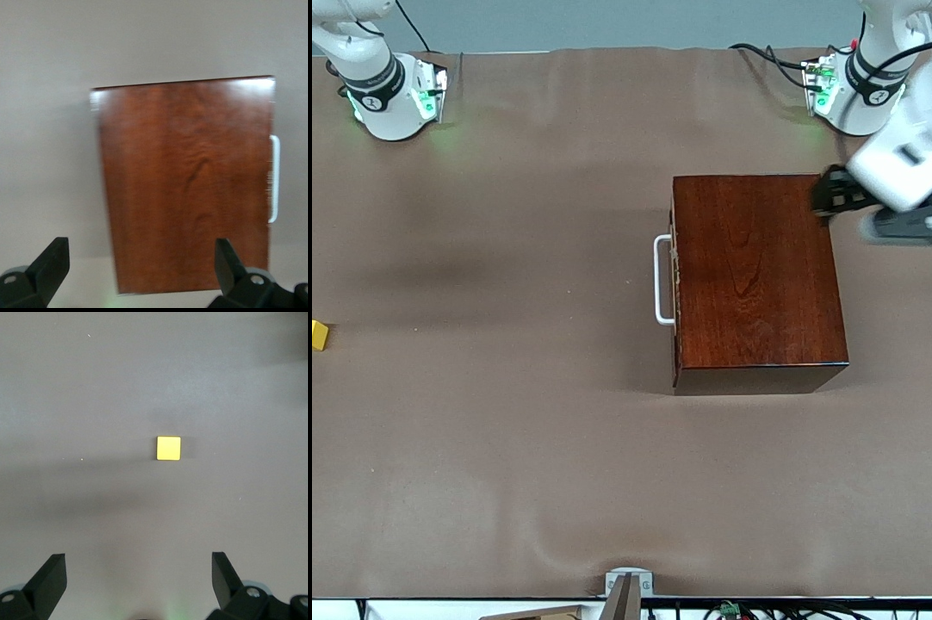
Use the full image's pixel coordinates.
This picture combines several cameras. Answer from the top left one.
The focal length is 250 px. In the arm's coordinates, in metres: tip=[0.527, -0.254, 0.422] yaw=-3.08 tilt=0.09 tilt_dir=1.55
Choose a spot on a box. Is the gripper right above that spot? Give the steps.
Box: at (187, 186)
Spot straight below the gripper: (151, 173)
Error right in the picture ≈ 0.055 m
Error up in the picture ≈ -0.022 m
Picture right, in the arm's axes = (cos(yaw), sin(yaw)) = (cos(-3.08), sin(-3.08)) = (-0.998, -0.062)
Picture up, in the arm's axes = (-sin(yaw), cos(yaw)) = (0.062, -0.998)
Move = error right × picture right + error up × picture up = 0.055 × (-0.998, -0.062) + (-0.022) × (0.062, -0.998) = (-0.056, 0.019) m
Target = tip + move = (0.527, -0.254) + (-0.056, 0.019) = (0.471, -0.235) m
Distance to move = √((-0.056)² + 0.019²) = 0.059 m
Lined up (within 0.02 m)? 0.059 ≥ 0.02, so no
